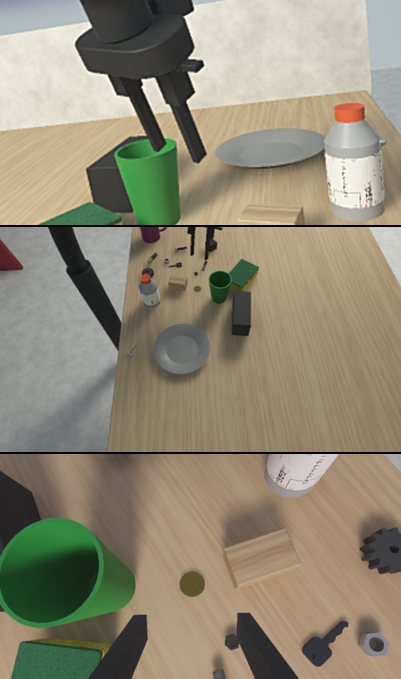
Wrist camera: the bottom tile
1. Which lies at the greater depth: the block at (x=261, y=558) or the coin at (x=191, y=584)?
The coin
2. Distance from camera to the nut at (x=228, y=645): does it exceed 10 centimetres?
Yes
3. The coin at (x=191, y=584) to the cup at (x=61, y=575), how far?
12 centimetres
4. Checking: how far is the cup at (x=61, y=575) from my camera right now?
20 centimetres
